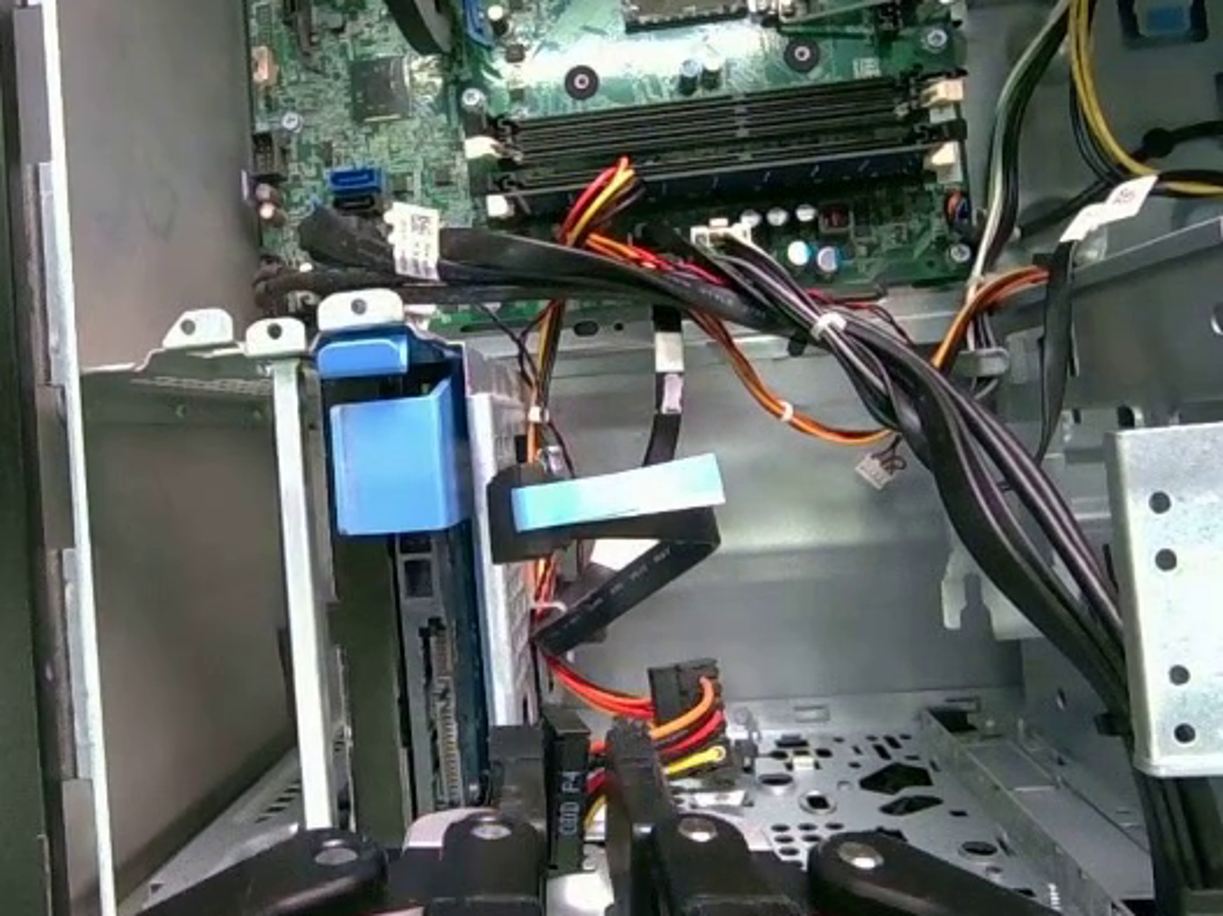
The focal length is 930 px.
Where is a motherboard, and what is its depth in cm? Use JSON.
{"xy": [487, 17], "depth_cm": 32.2}
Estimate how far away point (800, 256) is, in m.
0.300
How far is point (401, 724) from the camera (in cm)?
18.5
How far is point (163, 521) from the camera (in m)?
0.255
